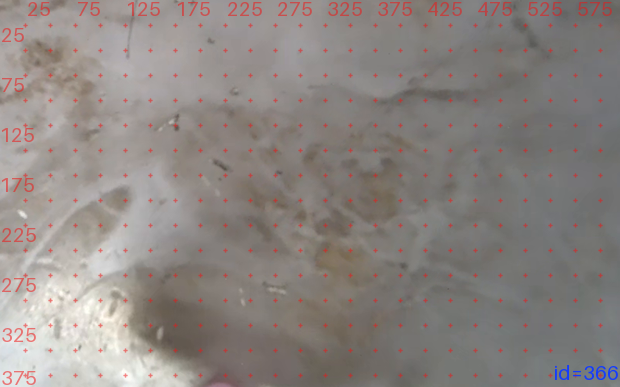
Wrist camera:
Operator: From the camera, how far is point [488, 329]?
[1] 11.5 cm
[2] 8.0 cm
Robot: 1
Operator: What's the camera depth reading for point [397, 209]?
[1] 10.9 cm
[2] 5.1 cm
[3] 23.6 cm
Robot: 1
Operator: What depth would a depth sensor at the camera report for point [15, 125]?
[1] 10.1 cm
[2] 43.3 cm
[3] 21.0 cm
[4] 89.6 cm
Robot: 1
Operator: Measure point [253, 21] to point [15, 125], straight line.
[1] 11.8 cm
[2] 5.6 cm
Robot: 2
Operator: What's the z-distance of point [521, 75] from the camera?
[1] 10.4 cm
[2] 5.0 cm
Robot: 1
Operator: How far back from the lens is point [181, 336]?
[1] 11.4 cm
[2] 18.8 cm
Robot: 1
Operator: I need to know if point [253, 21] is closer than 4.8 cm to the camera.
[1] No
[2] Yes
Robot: 1
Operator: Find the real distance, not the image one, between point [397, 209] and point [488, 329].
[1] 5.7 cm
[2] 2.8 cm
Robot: 2
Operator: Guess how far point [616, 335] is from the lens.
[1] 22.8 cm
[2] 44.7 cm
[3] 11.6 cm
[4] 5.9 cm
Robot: 3
